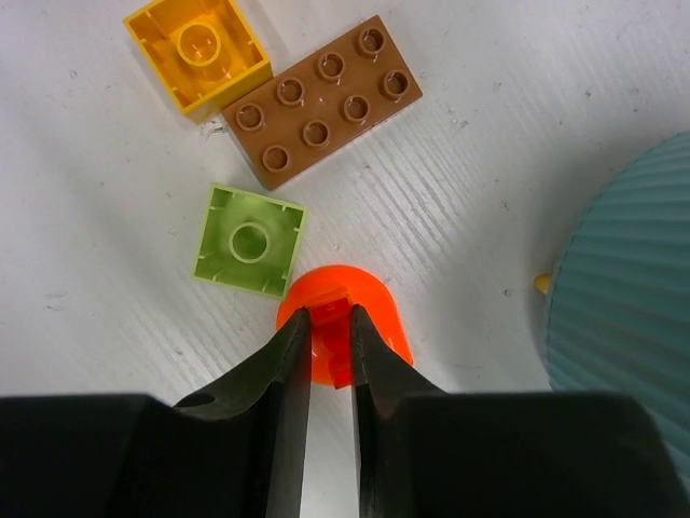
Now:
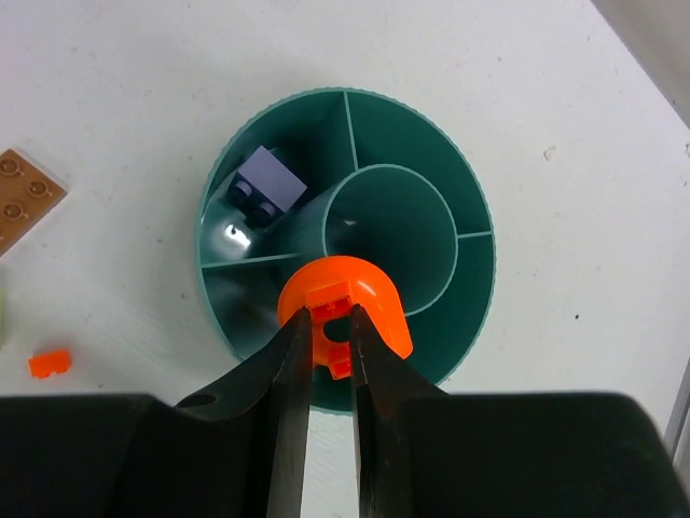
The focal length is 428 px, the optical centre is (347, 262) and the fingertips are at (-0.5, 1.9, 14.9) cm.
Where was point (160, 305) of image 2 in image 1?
[470, 298]
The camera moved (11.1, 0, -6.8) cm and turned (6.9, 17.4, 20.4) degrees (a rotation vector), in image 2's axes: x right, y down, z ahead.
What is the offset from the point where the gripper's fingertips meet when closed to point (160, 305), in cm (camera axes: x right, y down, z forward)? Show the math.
Same point in image 1: (470, 298)
Lens distortion: small
Corrected for the turn = (470, 298) rotated by (-6.9, -17.4, -20.4) degrees = (354, 326)
Disparity in x = 354 - 160 = 194 px
Pixels from centre = 354 - 347 = 7 px
Depth = (focal length * move right - pixels from centre * move ahead) / disparity = (428 * 11.1 - 7 * (-6.8)) / 194 = (4750.8 - (-47.6)) / 194 = 4798.4 / 194 = 24.7 cm
Right of the camera = (x - centre x) * depth / focal length = (160 - 347) * 24.7 / 428 = -10.8 cm
Down from the camera = (y - centre y) * depth / focal length = (305 - 262) * 24.7 / 428 = 2.5 cm
Offset = (right, down, depth) - fingertips = (-10.8, 2.5, 24.7) - (-0.5, 1.9, 14.9) = (-10.3, 0.6, 9.8) cm
Between the fingers? no
